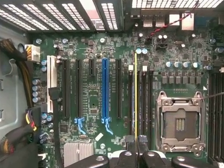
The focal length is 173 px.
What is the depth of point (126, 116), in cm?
26.9
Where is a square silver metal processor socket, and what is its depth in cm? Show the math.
Pixel: (180, 122)
Edge pixels: (180, 97), (180, 151)
Apparent span = 151 - 97 = 54 px
True span ≈ 8.4 cm
Depth = focal length * true span / apparent span = 173 * 8.4 / 54 = 26.9 cm
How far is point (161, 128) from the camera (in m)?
0.27
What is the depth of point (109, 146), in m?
0.27
